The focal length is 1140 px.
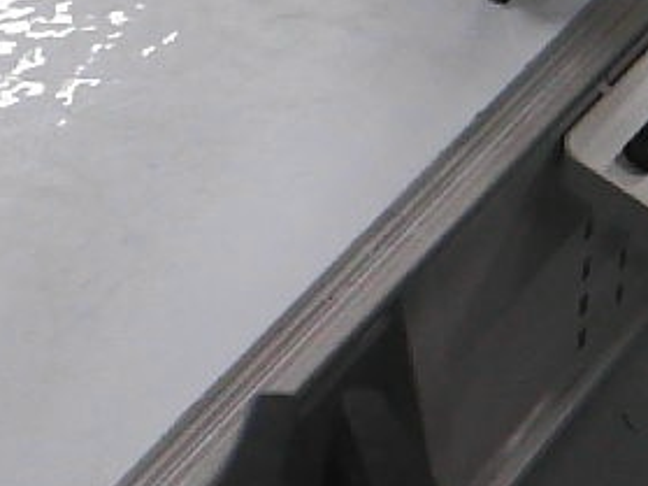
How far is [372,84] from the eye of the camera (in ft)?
1.031

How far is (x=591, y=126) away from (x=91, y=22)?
28.6 cm

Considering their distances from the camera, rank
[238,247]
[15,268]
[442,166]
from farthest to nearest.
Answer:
[442,166] → [238,247] → [15,268]

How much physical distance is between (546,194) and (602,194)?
0.031m

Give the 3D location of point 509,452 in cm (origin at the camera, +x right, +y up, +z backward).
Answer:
(11.0, -12.3, -69.4)

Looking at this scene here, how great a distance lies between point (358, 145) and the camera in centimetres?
31.4

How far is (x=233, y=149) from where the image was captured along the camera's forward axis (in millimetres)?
296

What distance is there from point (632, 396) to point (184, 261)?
95.1 cm

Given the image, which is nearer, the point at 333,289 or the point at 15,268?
the point at 15,268

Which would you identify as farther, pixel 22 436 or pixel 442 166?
pixel 442 166

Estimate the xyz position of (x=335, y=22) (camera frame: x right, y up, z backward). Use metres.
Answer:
(0.003, 0.060, -0.307)

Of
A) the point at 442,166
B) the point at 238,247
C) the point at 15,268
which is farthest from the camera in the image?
the point at 442,166

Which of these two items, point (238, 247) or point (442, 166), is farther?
point (442, 166)

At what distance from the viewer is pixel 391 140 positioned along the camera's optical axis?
31.9cm

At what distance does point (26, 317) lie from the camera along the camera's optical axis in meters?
0.272

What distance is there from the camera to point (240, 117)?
296 mm

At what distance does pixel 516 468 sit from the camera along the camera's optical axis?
2.308 feet

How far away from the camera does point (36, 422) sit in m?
0.276

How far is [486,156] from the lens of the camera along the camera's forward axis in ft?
1.086

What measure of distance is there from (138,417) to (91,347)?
2.2 centimetres

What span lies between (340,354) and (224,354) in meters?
0.035

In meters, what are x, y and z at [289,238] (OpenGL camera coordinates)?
(-0.009, 0.001, -0.307)
